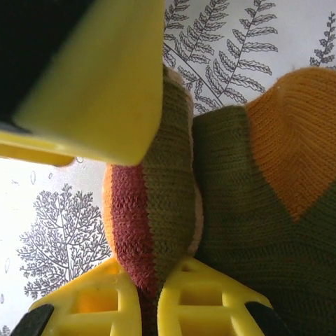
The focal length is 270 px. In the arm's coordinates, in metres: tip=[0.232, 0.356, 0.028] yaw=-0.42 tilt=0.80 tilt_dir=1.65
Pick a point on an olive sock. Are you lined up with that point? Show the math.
Olive sock: pixel (234, 182)
Going straight down, the gripper lands at: (169, 265)
Gap right in the picture ≈ 0.029 m
Gap up in the picture ≈ 0.030 m
Picture right, in the arm's axes = (cos(yaw), sin(yaw)) = (cos(-0.42), sin(-0.42)) = (0.913, -0.408)
Picture up, in the arm's axes = (-sin(yaw), cos(yaw)) = (0.408, 0.913)
Move = gap right × picture right + gap up × picture up = 0.029 × (0.913, -0.408) + 0.030 × (0.408, 0.913) = (0.039, 0.016) m
New position = tip + move = (0.232, 0.356) + (0.039, 0.016) = (0.271, 0.372) m
Distance to move = √(0.039² + 0.016²) = 0.042 m
Lined up (within 0.02 m)? 0.042 ≥ 0.02, so no
